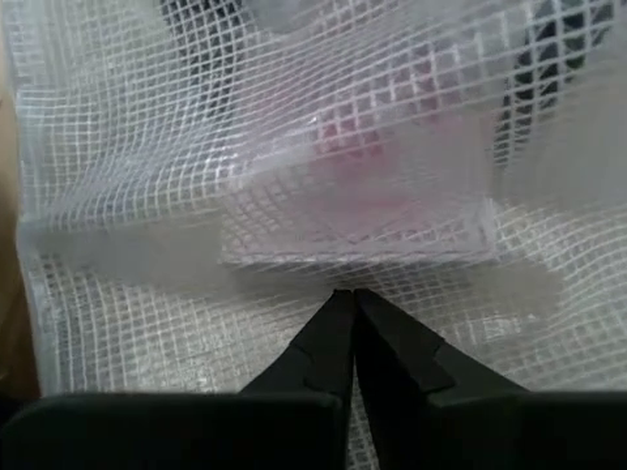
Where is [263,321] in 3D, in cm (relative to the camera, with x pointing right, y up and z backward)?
(-1.3, -2.2, -10.9)

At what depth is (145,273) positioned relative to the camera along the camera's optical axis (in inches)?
4.48

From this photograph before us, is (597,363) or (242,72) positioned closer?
(597,363)

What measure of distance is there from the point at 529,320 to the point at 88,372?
11.3 cm

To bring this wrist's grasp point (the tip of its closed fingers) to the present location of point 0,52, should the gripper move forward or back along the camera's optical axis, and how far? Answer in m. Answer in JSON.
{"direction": "forward", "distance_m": 0.052}

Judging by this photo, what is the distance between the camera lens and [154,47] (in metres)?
0.129

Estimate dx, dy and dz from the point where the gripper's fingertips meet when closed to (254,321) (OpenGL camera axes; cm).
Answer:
(-2.7, -0.2, -0.1)

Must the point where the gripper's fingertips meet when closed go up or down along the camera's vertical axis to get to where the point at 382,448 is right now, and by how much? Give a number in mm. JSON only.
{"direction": "down", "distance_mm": 21}

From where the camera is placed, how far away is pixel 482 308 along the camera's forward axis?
0.342 feet

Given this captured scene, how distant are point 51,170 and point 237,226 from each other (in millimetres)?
67

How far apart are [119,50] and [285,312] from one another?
0.097m

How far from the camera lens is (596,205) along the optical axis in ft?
0.349

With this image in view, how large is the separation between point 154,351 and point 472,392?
0.272 feet

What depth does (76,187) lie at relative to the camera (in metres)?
0.123

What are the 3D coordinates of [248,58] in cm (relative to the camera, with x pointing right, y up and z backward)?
(-1.8, 5.0, -11.9)

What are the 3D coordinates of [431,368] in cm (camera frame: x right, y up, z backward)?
(1.8, -2.0, -6.4)

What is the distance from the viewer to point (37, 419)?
3.4cm

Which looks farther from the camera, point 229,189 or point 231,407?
point 229,189

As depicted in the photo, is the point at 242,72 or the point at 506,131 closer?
the point at 506,131

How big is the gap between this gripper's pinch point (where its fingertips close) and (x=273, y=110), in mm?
57

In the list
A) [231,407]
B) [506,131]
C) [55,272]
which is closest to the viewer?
[231,407]

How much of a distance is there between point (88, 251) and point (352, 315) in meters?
0.077

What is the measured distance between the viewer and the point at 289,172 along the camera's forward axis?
0.098m

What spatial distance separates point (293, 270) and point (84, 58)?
9.9 centimetres

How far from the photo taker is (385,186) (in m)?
0.100

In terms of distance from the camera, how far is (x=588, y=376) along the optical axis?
0.097 metres

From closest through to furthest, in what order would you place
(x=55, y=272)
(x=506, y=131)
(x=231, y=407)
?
(x=231, y=407)
(x=506, y=131)
(x=55, y=272)
